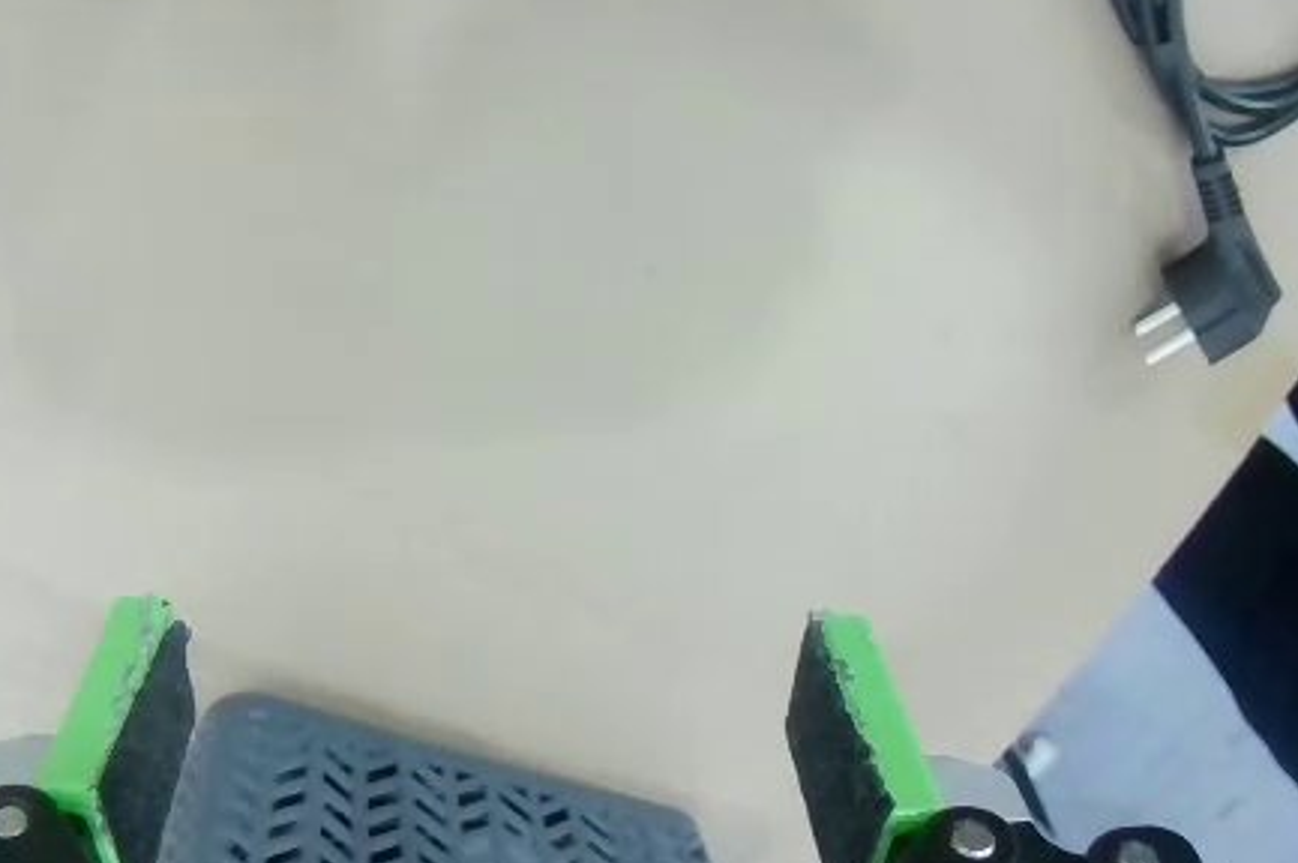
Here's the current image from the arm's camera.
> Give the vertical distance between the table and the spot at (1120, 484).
0.000 m
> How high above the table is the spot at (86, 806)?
0.203 m
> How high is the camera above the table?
0.275 m
